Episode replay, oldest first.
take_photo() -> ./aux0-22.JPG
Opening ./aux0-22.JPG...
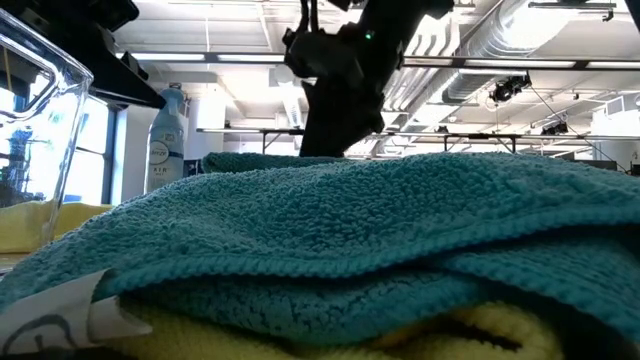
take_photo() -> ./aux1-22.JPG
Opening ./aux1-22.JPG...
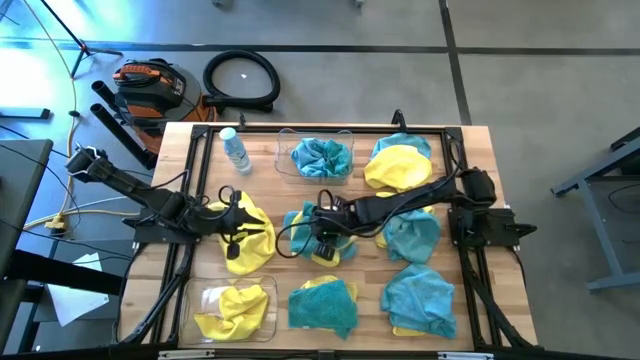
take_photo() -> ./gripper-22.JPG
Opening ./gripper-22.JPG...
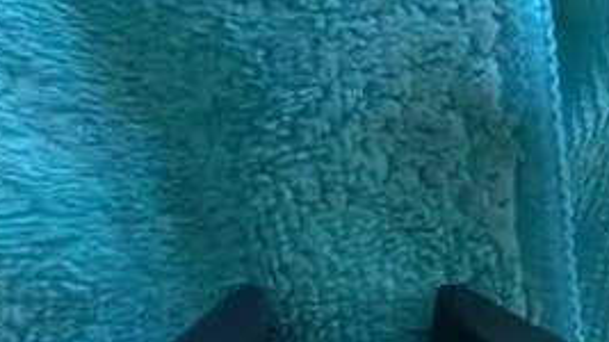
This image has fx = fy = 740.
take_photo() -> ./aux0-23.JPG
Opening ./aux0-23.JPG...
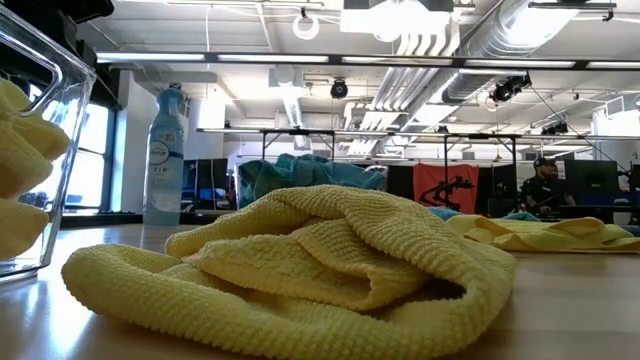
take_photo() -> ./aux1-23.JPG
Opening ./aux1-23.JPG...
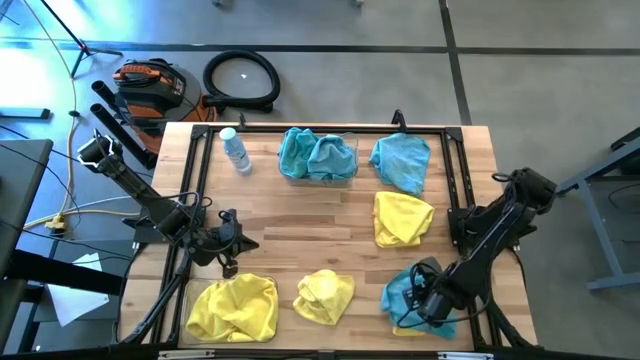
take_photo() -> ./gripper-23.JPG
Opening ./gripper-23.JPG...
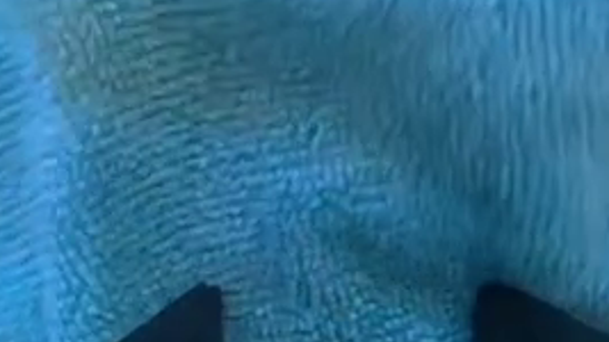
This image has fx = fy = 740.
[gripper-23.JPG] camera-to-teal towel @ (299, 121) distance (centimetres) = 10.7
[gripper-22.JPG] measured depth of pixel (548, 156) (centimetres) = 10.4
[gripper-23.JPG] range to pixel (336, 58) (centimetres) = 10.3
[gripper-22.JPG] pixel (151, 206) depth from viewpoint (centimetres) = 11.4
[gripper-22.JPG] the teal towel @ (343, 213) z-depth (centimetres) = 10.7
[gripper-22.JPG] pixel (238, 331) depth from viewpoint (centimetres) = 8.7
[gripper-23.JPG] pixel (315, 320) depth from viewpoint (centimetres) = 11.3
